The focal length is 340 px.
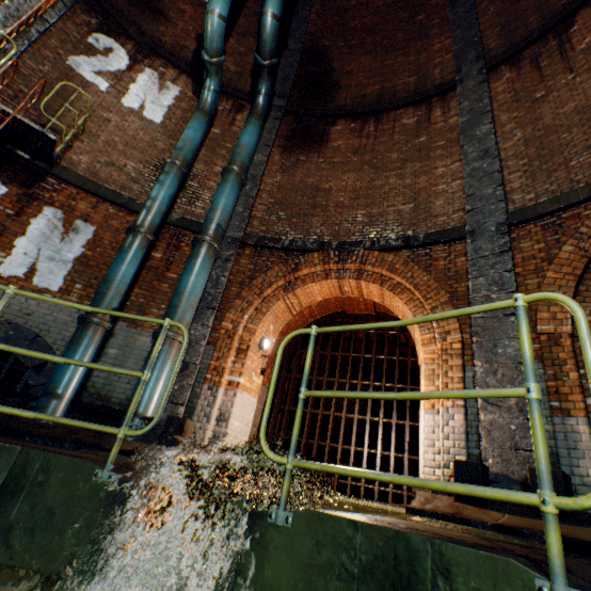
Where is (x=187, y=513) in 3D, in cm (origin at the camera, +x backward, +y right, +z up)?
(-330, -103, -208)

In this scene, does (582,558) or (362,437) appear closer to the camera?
(582,558)

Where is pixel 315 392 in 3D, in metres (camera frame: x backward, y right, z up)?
(-2.43, 0.14, -0.69)

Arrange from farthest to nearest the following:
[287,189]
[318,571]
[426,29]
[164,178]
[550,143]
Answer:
[426,29] > [287,189] > [164,178] > [550,143] > [318,571]

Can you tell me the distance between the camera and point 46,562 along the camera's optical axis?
7.84ft

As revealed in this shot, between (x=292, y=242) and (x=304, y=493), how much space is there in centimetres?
568

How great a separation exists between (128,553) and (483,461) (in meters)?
4.12

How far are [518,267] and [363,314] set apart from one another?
14.9 feet

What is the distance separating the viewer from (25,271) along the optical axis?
6402 mm

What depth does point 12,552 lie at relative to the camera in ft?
7.96

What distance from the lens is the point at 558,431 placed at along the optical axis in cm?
407

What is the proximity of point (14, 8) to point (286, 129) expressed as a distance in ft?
20.4

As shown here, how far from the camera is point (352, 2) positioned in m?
11.1

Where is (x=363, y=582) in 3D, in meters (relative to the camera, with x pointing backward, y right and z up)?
(-1.75, 0.35, -1.49)

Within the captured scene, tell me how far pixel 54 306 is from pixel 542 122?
9.86 metres

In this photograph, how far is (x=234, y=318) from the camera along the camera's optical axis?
6.92 m

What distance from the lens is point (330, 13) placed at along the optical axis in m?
11.2

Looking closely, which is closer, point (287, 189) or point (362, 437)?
point (287, 189)

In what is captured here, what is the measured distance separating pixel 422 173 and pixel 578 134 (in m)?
2.87

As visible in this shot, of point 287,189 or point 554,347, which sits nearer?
point 554,347

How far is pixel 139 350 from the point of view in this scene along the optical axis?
21.6 ft

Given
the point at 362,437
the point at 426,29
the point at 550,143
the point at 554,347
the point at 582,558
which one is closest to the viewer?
the point at 582,558

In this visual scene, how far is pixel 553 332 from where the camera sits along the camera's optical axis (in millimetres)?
4577
